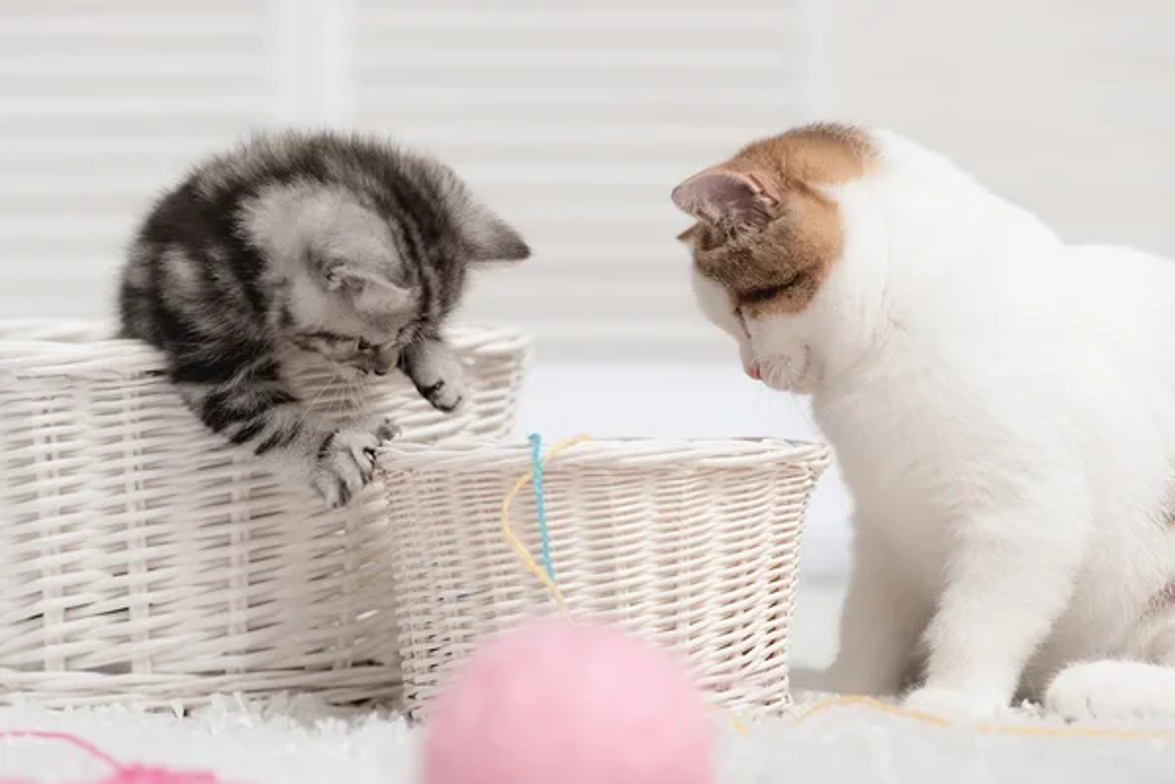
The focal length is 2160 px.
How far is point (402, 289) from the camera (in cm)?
121.2
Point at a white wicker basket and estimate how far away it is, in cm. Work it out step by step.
Pixel: (604, 549)
Opposite edges: (392, 545), (796, 557)
Size in pixels = sqrt((796 - 392)**2 + (557 - 545)**2) = 404 px
Physical size ~ 22.2 cm
Depth = focal length * physical size / size in pixels = 2160 * 22.2 / 404 = 118.7 cm
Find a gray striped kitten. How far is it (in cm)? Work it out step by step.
Pixel: (308, 289)
Opposite edges: (167, 355), (484, 206)
Size in pixels = sqrt((484 - 167)**2 + (355 - 206)**2) = 350 px
Physical size ~ 20.3 cm
Depth = focal length * physical size / size in pixels = 2160 * 20.3 / 350 = 125.3 cm
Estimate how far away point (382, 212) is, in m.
1.248
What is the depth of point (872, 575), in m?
1.371
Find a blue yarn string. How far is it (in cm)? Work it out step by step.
Pixel: (541, 504)
Opposite edges: (533, 434), (551, 581)
Size in pixels = sqrt((551 - 533)**2 + (581 - 434)**2) = 148 px
Physical size ~ 7.9 cm
Depth = focal length * physical size / size in pixels = 2160 * 7.9 / 148 = 115.3 cm
